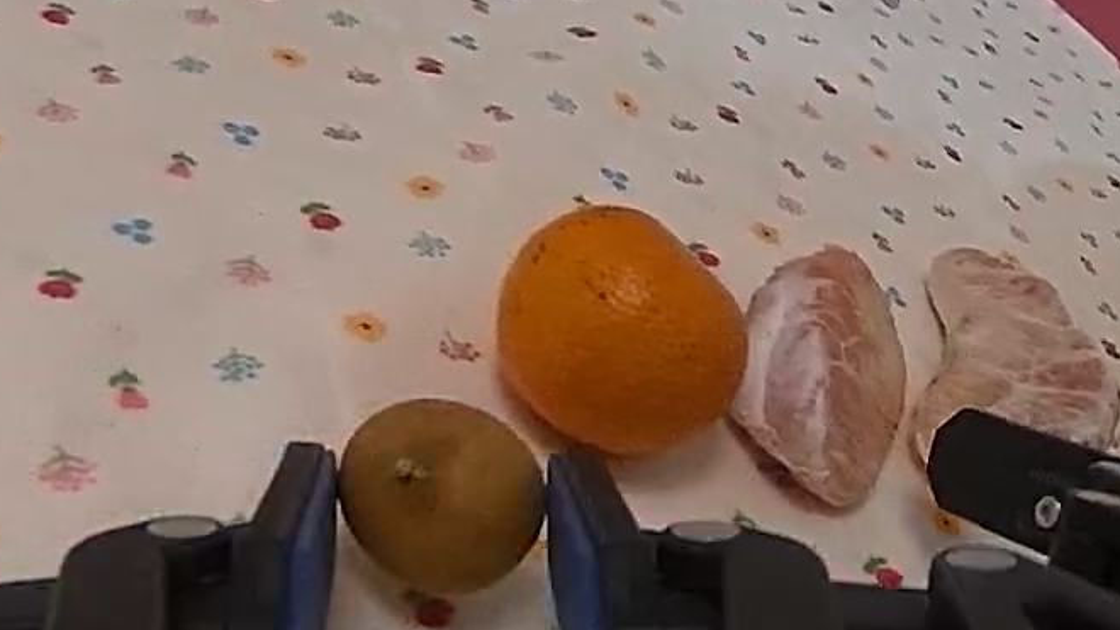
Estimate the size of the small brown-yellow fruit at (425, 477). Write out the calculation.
Physical size ≈ 2.6 cm
Opposite edges: (368, 417), (513, 570)
Size in pixels = sqrt((513 - 368)^2 + (570 - 417)^2) = 211 px
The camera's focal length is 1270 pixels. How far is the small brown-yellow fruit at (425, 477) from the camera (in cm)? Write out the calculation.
Depth = focal length * physical size / size in pixels = 1270 * 2.6 / 211 = 15.6 cm
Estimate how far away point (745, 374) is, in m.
0.224
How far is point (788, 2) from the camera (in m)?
0.429
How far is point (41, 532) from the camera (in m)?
0.161
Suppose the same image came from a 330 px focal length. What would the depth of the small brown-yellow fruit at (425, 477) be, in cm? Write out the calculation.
Depth = focal length * physical size / size in pixels = 330 * 2.6 / 211 = 4.1 cm
